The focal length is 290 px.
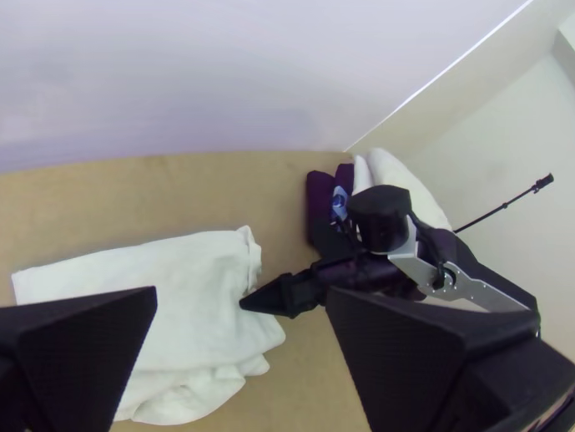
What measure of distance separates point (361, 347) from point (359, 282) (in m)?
0.247

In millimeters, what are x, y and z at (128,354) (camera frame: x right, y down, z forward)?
(-49, 44, 73)

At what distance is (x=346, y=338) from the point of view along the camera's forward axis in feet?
0.310

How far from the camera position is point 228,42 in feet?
1.374

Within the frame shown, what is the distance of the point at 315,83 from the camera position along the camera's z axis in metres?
0.656

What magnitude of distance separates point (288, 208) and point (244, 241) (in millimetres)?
151

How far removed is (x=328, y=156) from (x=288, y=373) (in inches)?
21.82

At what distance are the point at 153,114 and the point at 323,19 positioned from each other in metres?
0.380

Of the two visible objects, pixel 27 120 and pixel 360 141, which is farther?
pixel 360 141

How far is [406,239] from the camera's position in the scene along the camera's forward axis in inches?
11.50

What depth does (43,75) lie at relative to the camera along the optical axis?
262 mm

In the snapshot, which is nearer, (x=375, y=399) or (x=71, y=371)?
(x=71, y=371)

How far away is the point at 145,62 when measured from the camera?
1.205ft

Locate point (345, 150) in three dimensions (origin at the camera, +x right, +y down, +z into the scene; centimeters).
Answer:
(25.8, -27.9, 121.1)

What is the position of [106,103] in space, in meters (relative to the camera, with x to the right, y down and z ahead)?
(-0.299, -0.197, 0.391)

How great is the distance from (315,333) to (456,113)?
1520 millimetres

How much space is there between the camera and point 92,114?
1.284 feet

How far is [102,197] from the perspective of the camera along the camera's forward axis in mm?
340

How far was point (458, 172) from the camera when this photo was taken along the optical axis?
1695mm

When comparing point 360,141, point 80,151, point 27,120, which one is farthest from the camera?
point 360,141

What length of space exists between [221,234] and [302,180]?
27.7cm

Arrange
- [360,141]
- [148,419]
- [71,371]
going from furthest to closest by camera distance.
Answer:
1. [360,141]
2. [148,419]
3. [71,371]
